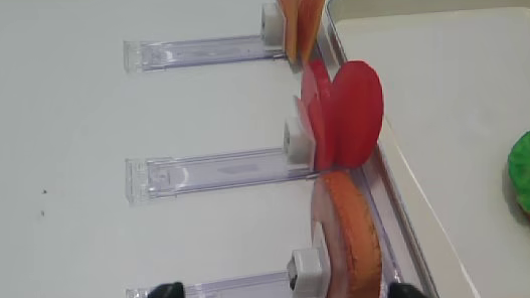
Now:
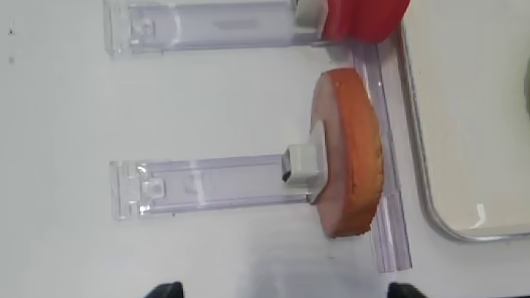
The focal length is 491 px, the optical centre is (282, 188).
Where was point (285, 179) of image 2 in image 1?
[292, 286]
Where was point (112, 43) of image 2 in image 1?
[131, 192]
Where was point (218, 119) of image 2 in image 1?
[227, 245]
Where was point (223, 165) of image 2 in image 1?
[233, 285]
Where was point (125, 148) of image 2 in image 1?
[140, 278]
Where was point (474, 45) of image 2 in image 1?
[449, 166]
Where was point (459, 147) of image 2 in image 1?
[456, 251]
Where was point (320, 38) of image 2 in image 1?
[312, 171]
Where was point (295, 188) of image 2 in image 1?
out of view
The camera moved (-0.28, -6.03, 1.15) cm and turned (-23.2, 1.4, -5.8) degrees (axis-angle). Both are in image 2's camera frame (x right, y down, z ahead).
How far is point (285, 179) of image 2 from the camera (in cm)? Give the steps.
In image 1: (292, 286)
Lens distortion: small
Corrected for the turn = (292, 286) rotated by (23.2, -1.4, 5.8) degrees = (280, 85)
Parallax in y = 85 − 179 = -94 px
Pixels from centre = 85 − 188 = -103 px
Depth = (focal length × move down − pixels from centre × move ahead) / parallax = (491 × (-6.03) − (-103) × 1.15) / (-94) = (-2960.73 − (-118.45)) / (-94) = -2842.28 / (-94) = 30.2 cm
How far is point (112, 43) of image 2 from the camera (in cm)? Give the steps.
In image 1: (131, 192)
Lens distortion: small
Corrected for the turn = (131, 192) rotated by (23.2, -1.4, 5.8) degrees = (114, -37)
Parallax in y = -37 − 43 = -80 px
Pixels from centre = -37 − 188 = -225 px
Depth = (focal length × move down − pixels from centre × move ahead) / parallax = (491 × (-6.03) − (-225) × 1.15) / (-80) = (-2960.73 − (-258.75)) / (-80) = -2701.98 / (-80) = 33.8 cm
